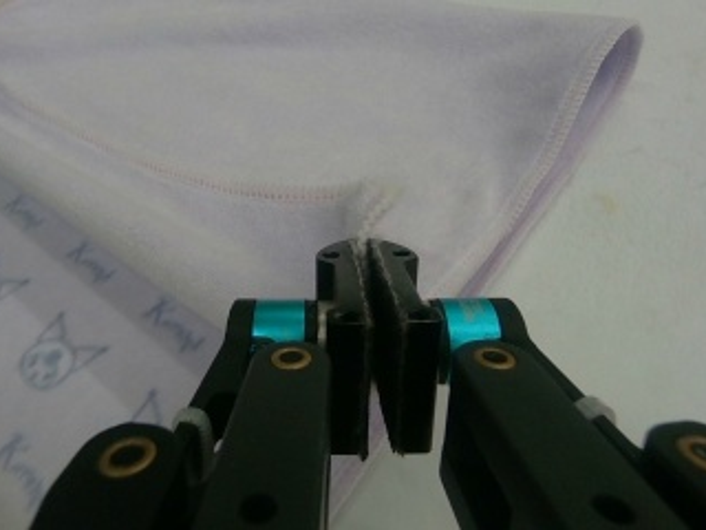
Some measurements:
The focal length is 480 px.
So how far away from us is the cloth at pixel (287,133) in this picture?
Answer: 212 millimetres
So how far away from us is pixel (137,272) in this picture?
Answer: 171 millimetres
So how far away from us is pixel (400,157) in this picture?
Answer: 196 millimetres
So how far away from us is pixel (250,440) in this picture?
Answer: 54 millimetres
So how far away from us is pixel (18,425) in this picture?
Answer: 143 millimetres
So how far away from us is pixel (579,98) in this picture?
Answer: 193 millimetres
